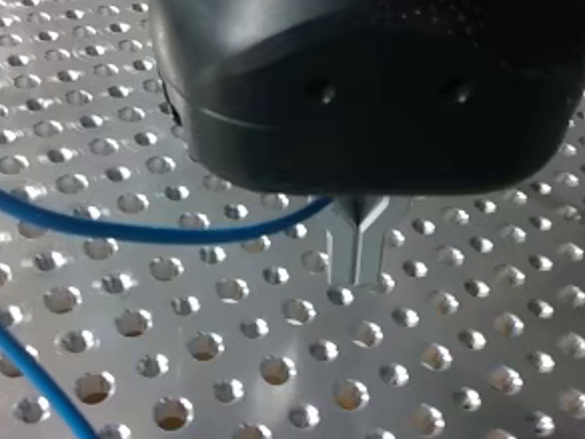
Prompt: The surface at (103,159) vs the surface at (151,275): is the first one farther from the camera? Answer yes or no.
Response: Yes

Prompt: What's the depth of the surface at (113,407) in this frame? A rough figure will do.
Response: About 0.15 meters

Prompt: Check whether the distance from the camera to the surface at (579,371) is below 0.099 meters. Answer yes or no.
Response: No

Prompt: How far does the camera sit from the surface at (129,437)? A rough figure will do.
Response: About 0.14 meters

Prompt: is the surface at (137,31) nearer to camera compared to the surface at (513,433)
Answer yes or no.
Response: No

